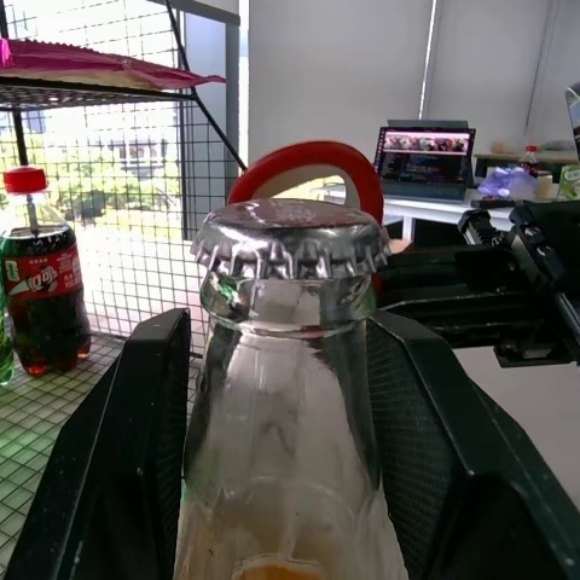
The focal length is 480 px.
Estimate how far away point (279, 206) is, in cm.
8.9
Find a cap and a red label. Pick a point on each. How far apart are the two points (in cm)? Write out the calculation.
Cap: pixel (273, 238), depth ≈ 7.5 cm
Red label: pixel (51, 274), depth ≈ 34.2 cm
Difference in the image plane ≈ 13.6 cm
Depth difference = 34.2 − 7.5 = 26.7 cm
Distance = √(difference in the image plane² + depth difference²) = √(13.6² + 26.7²) = 30.0 cm
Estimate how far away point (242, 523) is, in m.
0.088
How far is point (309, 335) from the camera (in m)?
0.079
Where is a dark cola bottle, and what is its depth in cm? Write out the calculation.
Location: (38, 242)
Opposite edges: (23, 167), (57, 369)
Size in the image = √((57 − 23)² + (369 − 167)²) = 205 px
Physical size ≈ 15.3 cm
Depth = focal length × physical size ÷ size in the image = 480 × 15.3 ÷ 205 = 35.8 cm
